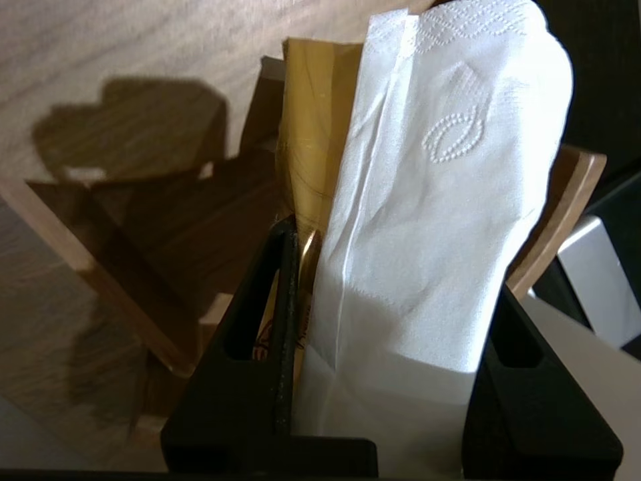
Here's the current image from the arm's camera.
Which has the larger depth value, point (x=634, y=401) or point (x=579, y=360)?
The farther one is point (x=579, y=360).
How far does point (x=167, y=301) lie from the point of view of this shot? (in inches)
Close to 11.0 inches.
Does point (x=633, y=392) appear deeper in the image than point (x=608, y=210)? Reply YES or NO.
NO.
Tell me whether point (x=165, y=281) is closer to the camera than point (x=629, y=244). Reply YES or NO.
YES.
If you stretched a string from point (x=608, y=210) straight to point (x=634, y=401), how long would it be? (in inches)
approx 7.3 inches
